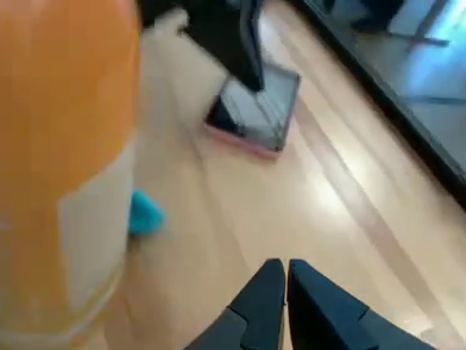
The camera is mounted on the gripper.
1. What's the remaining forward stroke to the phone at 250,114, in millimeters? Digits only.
281
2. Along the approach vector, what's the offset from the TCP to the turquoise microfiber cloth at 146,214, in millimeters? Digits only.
132
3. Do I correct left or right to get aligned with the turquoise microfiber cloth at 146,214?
left
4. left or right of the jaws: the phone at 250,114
left
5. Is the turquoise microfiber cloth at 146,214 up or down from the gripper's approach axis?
down
